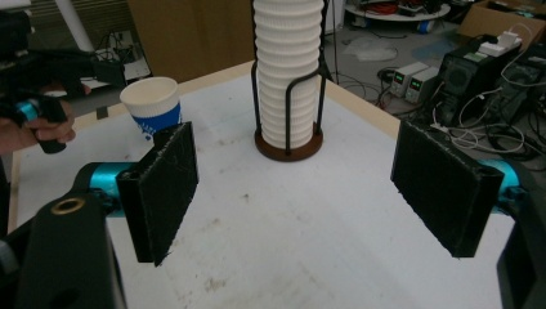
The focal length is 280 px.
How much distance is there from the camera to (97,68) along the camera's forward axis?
0.967ft

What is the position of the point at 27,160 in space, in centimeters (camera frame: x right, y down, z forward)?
(-38.5, 1.0, 43.5)

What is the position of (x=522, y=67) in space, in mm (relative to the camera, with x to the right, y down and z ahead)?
(1121, -389, 1251)

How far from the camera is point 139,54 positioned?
80.71 inches

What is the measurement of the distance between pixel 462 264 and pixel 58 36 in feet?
8.84

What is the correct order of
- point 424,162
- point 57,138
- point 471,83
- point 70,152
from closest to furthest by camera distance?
1. point 424,162
2. point 57,138
3. point 70,152
4. point 471,83

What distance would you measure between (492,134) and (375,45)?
1.24 metres

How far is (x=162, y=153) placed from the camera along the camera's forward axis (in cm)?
8.2

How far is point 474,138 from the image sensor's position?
139.6 cm

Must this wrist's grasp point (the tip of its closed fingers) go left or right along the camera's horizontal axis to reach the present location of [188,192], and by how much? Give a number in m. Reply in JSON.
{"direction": "left", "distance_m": 0.039}

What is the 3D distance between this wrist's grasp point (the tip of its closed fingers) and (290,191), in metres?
0.26

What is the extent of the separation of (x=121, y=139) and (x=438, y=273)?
479 mm

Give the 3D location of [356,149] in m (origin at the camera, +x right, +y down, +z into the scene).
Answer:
(0.125, -0.006, 0.422)

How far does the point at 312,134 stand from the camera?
1.401 feet

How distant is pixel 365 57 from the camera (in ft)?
7.09

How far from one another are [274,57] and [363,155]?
19.6 centimetres

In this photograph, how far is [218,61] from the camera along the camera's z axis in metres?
1.97

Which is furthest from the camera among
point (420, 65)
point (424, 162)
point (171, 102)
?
point (420, 65)

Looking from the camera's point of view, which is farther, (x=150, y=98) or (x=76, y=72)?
(x=150, y=98)

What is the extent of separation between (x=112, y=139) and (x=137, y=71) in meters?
1.68

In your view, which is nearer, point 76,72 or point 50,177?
point 76,72

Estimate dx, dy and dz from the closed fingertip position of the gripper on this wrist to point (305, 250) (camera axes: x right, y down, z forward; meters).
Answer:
(0.027, 0.099, 0.192)

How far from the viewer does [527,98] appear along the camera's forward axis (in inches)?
50.77

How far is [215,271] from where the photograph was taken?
292mm

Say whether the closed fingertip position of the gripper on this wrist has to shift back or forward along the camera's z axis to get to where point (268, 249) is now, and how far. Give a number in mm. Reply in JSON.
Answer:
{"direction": "forward", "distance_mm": 195}

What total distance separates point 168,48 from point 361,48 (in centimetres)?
149.1

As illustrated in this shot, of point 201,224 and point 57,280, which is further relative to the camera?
point 201,224
